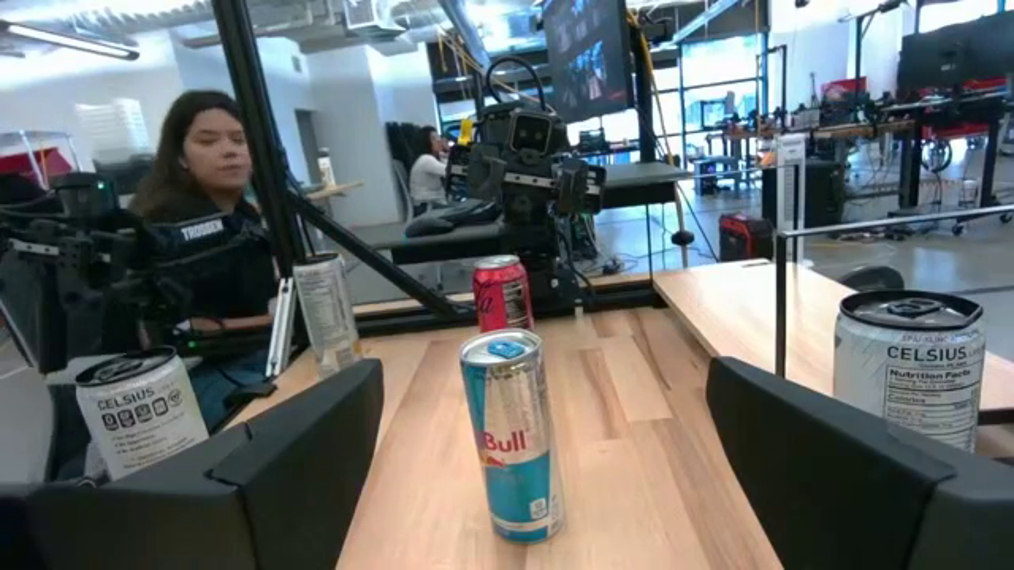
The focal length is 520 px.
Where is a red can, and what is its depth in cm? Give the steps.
Position in the image: (501, 292)
Edges: (475, 297), (529, 291)
Apparent size = √((529 - 475)² + (297 - 291)²) = 54 px
Real size ≈ 6.4 cm
Depth = focal length × real size / apparent size = 520 × 6.4 / 54 = 61.6 cm
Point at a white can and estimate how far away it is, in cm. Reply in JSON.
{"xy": [135, 390], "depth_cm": 30.4}
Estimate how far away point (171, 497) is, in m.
0.05
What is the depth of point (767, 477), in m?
0.09
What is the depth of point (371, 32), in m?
4.75
